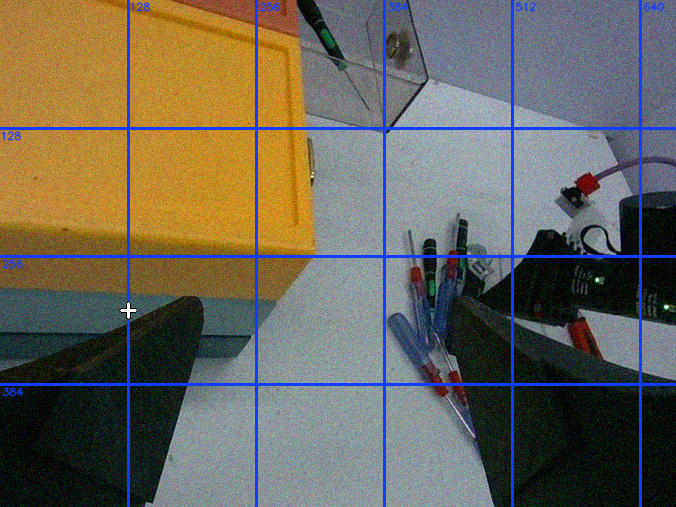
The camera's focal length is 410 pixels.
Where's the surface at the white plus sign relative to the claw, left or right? Left.
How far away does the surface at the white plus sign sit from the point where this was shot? 25.4cm.
